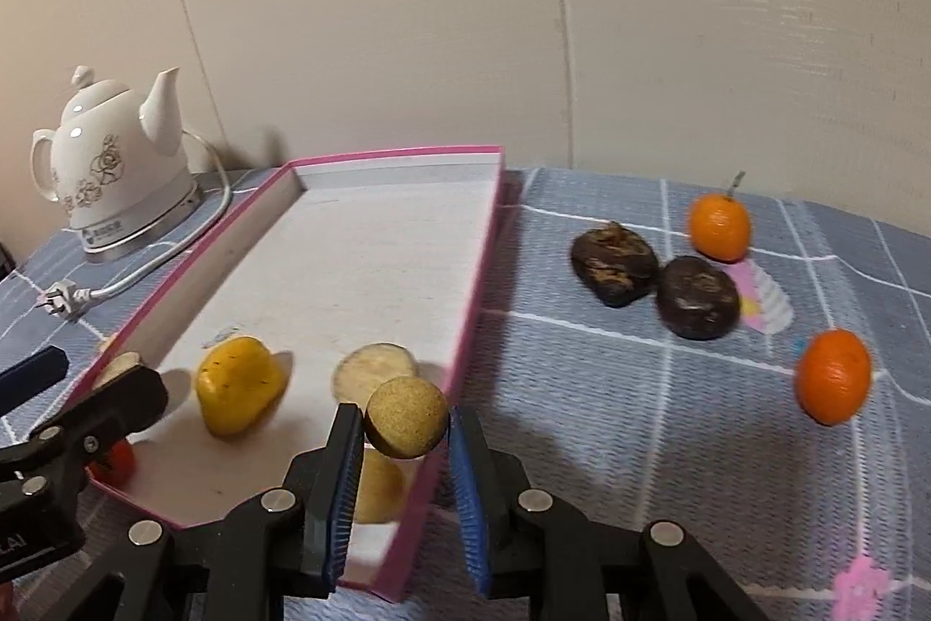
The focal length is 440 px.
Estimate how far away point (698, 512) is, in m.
0.116
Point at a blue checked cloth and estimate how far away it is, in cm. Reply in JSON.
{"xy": [639, 423], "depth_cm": 15.1}
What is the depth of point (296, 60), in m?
0.375
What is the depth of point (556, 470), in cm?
14.5
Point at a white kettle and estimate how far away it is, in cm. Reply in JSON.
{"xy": [113, 161], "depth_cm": 32.5}
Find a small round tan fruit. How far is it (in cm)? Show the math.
Location: (408, 411)
Edges: (399, 458), (413, 377)
Apparent size = sqrt((413 - 399)^2 + (458 - 377)^2) = 82 px
Physical size ≈ 2.2 cm
Distance from the camera = focal length * physical size / apparent size = 440 * 2.2 / 82 = 11.8 cm
